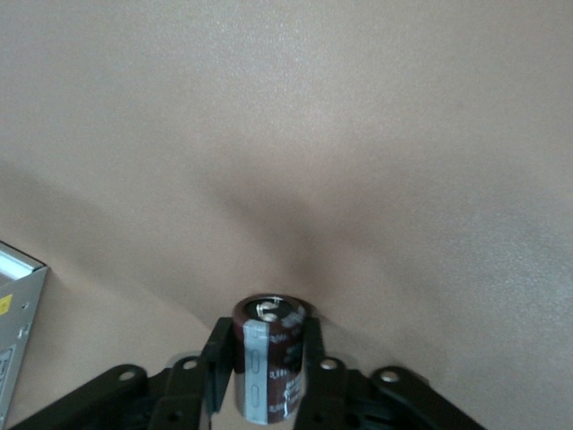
closest to lens, the metal box at 13,332 or the spot at 266,24: The spot at 266,24.
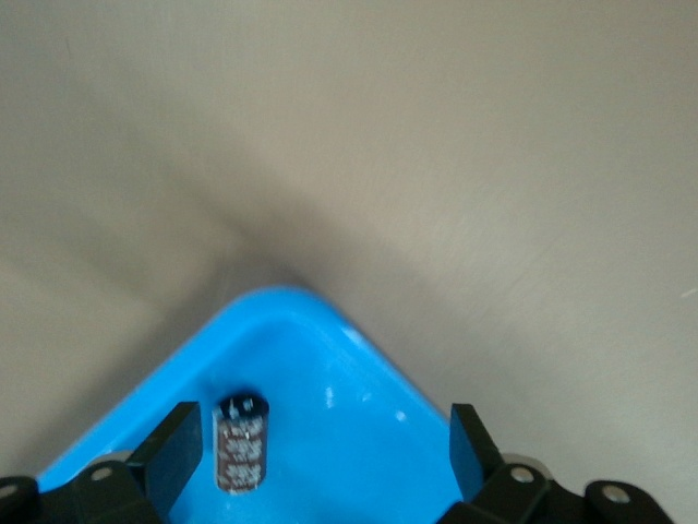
closest to lens, the spot at 203,106 or the spot at 111,376: The spot at 203,106.
